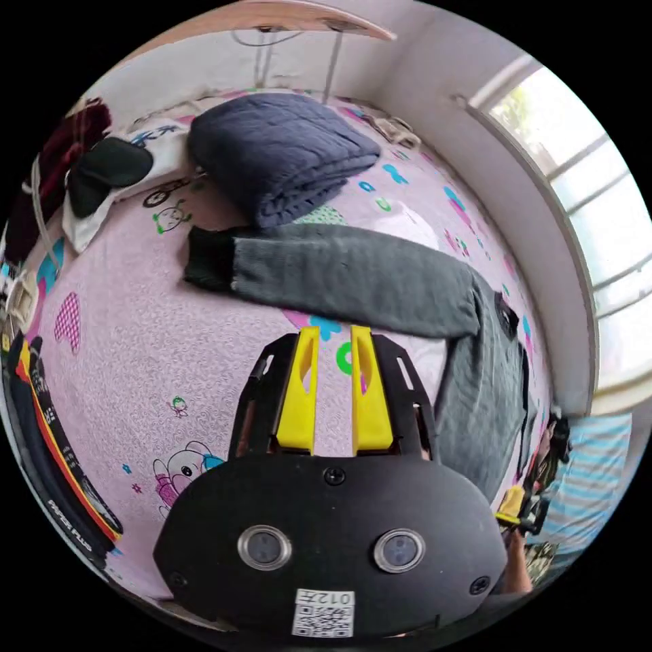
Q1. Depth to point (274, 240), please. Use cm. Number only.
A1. 29.2

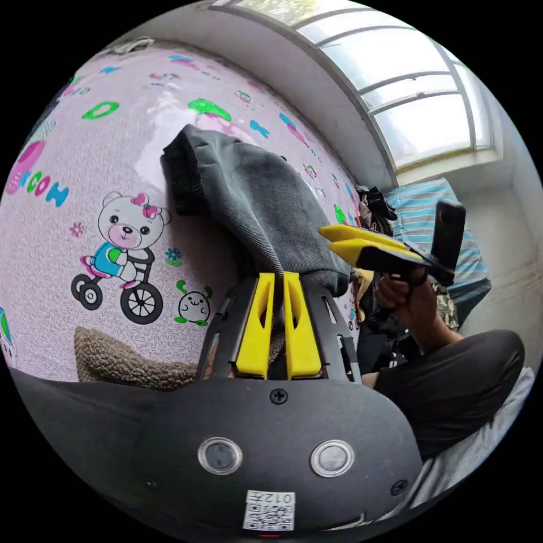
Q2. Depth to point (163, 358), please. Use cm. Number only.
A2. 18.0

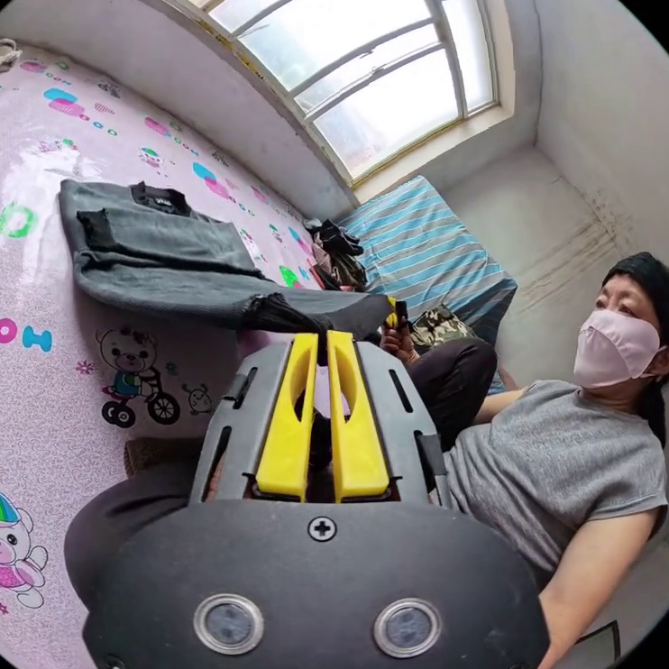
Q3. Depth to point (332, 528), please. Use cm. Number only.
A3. 4.8

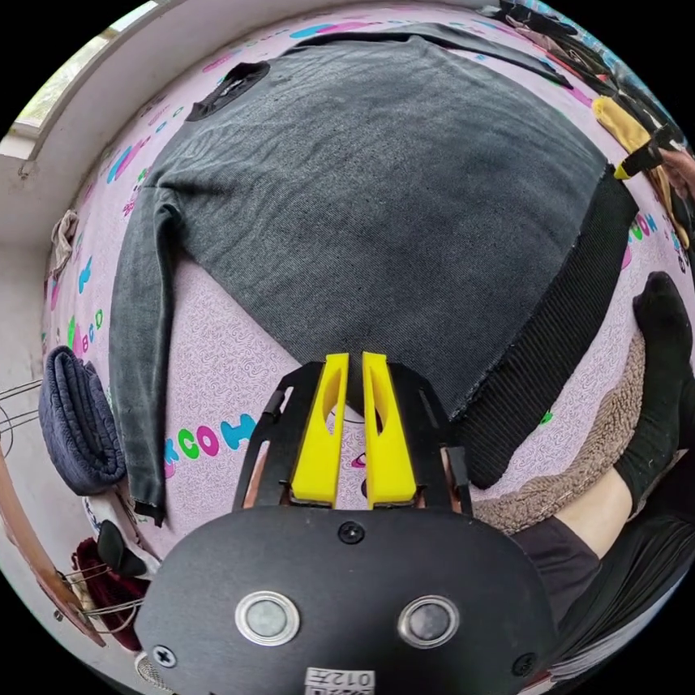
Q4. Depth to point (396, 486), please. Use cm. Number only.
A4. 6.1

